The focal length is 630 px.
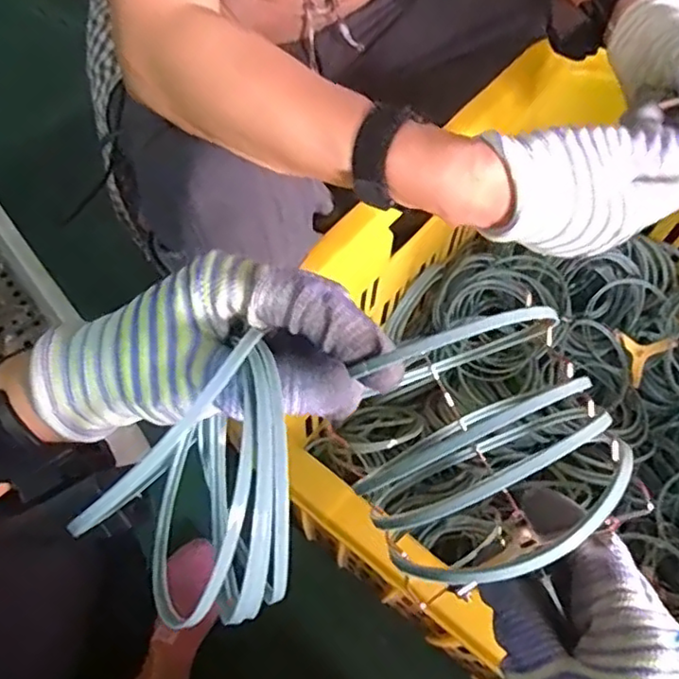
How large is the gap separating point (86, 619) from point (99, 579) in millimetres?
28

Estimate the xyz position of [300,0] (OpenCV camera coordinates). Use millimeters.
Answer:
(-39, -333, 638)

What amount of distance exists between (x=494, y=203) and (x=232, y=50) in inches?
7.13

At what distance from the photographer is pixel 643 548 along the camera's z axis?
65.2cm

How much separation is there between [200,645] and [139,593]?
1.060ft

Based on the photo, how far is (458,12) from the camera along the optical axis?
70.9cm

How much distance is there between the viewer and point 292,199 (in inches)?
17.49

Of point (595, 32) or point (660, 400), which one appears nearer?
point (595, 32)

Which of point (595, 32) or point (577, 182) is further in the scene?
point (595, 32)

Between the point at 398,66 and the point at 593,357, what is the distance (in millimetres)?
394

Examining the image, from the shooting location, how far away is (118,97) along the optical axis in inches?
27.47

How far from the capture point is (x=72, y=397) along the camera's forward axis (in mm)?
254

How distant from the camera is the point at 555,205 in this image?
0.37m

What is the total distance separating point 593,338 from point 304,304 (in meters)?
0.59

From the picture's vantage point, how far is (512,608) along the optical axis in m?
0.25

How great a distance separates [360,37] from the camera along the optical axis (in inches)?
27.73

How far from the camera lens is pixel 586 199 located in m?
0.37

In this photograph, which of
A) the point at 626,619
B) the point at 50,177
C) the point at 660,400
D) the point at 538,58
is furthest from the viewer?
the point at 50,177

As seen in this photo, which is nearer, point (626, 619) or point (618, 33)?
point (626, 619)

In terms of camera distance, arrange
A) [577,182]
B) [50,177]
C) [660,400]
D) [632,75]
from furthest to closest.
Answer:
[50,177] → [660,400] → [632,75] → [577,182]

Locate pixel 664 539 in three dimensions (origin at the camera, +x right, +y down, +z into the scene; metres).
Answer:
(0.328, 0.202, 0.625)

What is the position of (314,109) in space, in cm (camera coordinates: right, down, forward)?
(-1.5, -13.8, 38.5)

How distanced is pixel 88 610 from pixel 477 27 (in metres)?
0.67
